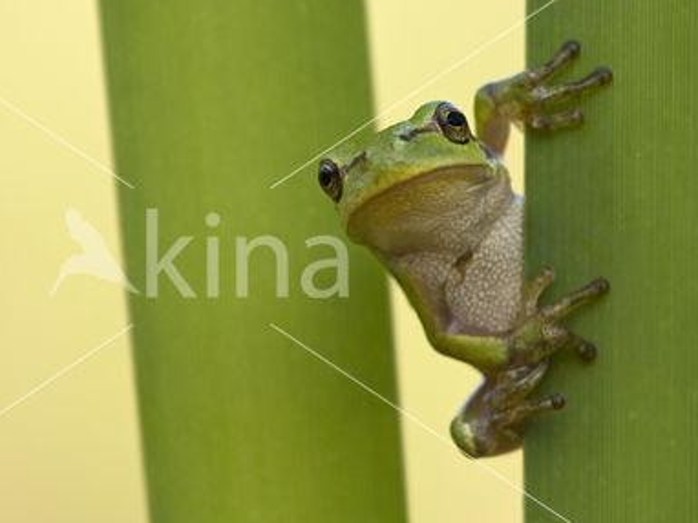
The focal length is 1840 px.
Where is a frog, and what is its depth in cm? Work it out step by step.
Position in the image: (470, 238)
Edge pixels: (448, 103), (503, 450)
Size in pixels = √((503 − 448)² + (450 − 103)²) = 351 px
Real size ≈ 2.9 cm
Depth = focal length × real size / size in pixels = 1840 × 2.9 / 351 = 15.2 cm
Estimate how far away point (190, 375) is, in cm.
12.0
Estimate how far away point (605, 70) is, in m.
0.115
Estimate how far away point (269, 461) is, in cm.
12.0
